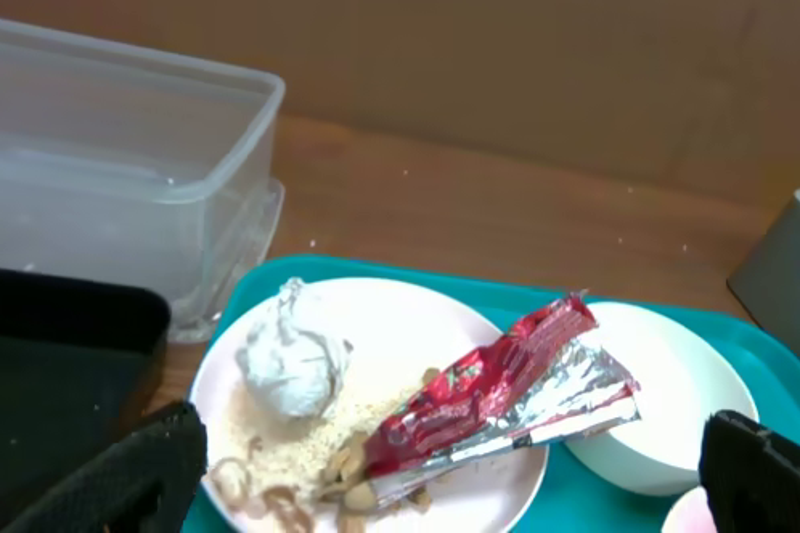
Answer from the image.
### Please, the length of the red wrapper at [473, 394]?
Roughly 119 mm.

### Distance from camera: which is greater, the plate at [397, 315] or the red wrapper at [473, 394]?
The plate is further away.

### Give me the width of the red wrapper at [473, 394], please.
The red wrapper at [473, 394]: about 33 mm.

